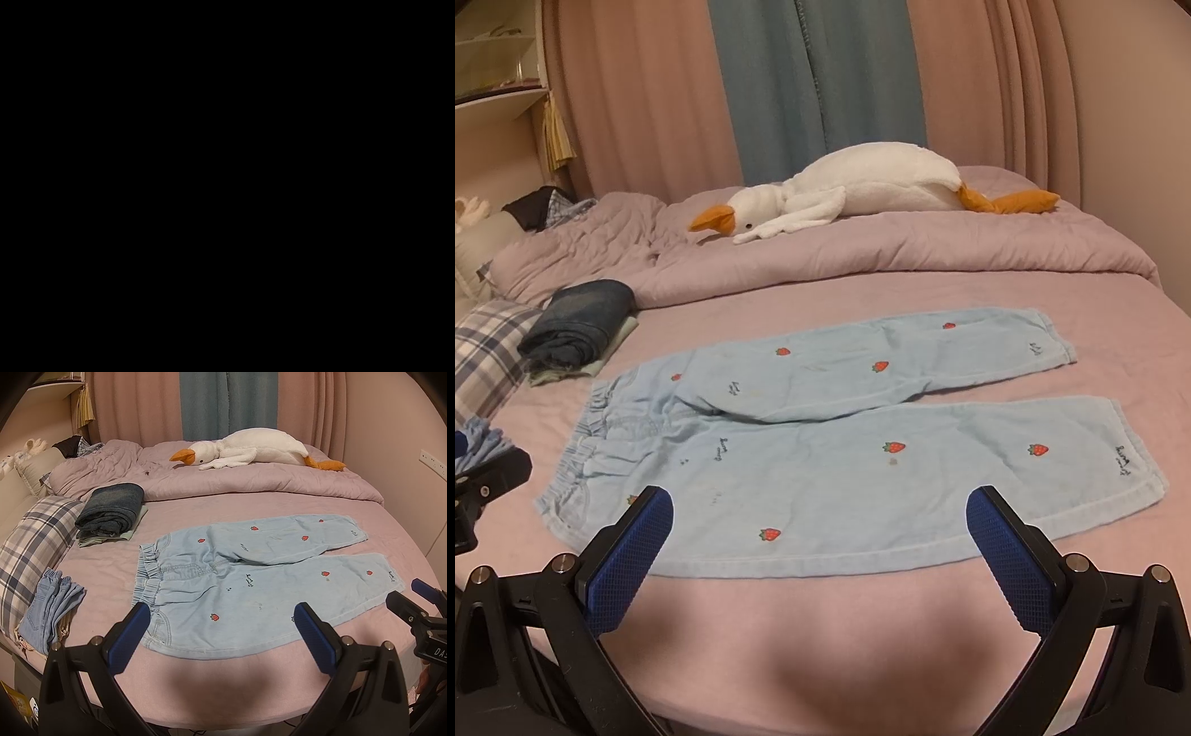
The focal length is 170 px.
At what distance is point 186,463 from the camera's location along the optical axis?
27.43 inches

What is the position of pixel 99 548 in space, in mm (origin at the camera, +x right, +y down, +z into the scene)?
(-353, -15, 401)

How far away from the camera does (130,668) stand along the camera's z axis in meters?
0.202

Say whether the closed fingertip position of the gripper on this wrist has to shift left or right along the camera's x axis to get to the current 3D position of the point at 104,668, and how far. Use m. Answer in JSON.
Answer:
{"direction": "left", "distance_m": 0.049}

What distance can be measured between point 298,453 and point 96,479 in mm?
943

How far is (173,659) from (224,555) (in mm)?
232

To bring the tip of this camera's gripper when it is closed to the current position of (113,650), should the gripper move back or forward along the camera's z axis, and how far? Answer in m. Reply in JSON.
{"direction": "back", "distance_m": 0.071}

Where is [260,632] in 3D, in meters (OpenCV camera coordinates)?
(0.063, 0.127, 0.251)

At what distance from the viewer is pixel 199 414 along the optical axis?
877mm

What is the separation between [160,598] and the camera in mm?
296

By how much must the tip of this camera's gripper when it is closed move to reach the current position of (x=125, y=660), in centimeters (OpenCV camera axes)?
(-5.1, 2.2, -6.3)

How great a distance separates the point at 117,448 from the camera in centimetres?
76.7

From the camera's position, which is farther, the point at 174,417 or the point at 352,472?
the point at 174,417

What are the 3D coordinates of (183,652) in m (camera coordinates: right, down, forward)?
(-0.060, 0.152, 0.227)

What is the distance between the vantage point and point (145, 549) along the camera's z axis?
39.5 cm

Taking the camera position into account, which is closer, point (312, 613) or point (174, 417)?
point (312, 613)

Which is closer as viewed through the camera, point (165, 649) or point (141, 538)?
point (165, 649)

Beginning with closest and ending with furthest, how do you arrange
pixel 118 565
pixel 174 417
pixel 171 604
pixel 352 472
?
pixel 171 604
pixel 118 565
pixel 352 472
pixel 174 417

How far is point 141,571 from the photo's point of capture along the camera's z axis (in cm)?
34.3

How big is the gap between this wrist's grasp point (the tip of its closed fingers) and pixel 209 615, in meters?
0.162

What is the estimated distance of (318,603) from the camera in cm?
28.0

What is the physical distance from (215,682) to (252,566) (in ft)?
0.777

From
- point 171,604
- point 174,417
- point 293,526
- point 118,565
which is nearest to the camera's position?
point 171,604

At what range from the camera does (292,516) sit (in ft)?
1.531

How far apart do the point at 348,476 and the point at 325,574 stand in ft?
2.264

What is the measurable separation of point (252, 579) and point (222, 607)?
0.086 m

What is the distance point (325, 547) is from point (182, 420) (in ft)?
3.900
